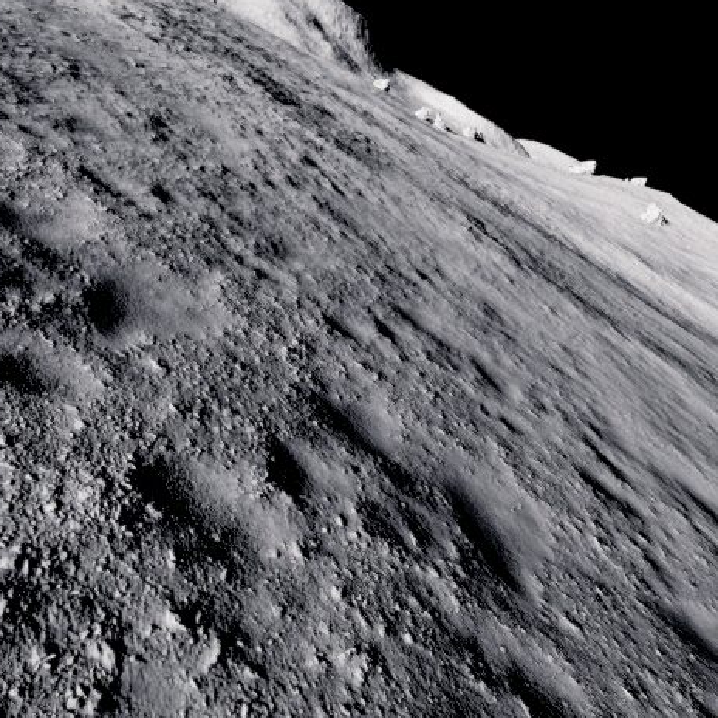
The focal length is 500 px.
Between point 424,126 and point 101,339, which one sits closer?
point 101,339

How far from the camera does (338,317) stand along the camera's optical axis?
283 inches

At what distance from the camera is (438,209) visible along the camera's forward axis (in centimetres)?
2082

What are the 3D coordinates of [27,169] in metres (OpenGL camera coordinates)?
(-4.22, 2.40, -6.29)

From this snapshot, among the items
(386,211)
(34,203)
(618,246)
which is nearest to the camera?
(34,203)

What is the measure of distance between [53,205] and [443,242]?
1184 centimetres

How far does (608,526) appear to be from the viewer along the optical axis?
5.96m

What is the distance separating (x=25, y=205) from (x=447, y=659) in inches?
243

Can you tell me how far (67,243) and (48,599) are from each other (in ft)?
13.7

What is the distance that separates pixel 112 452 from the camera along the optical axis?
320 centimetres

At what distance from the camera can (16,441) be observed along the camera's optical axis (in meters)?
2.92

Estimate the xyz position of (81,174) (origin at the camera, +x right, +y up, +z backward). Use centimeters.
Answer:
(-391, 259, -698)

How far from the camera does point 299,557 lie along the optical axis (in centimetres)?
323

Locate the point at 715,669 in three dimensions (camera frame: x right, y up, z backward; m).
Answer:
(3.32, -2.89, -4.58)

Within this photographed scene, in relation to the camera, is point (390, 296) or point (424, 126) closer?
point (390, 296)

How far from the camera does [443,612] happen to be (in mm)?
3466

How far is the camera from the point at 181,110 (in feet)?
43.3

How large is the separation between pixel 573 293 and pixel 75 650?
67.9 ft

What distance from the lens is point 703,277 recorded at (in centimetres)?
5217

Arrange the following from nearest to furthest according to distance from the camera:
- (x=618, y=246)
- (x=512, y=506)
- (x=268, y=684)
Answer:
1. (x=268, y=684)
2. (x=512, y=506)
3. (x=618, y=246)

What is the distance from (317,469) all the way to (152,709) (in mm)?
2196

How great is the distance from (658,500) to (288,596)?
6629 mm

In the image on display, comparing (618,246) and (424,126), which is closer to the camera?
(618,246)
